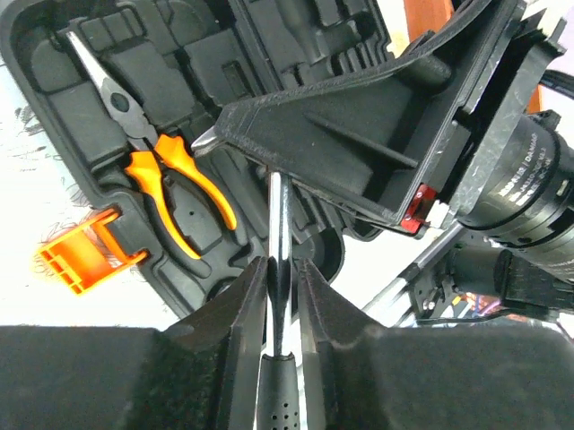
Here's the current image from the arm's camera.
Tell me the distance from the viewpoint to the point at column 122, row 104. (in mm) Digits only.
208

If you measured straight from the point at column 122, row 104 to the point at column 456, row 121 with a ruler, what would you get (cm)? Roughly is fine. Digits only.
18

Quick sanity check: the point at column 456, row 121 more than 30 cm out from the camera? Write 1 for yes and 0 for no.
0

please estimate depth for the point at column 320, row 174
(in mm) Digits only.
136

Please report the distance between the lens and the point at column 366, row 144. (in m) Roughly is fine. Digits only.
0.13

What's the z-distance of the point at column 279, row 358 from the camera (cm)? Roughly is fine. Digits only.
14

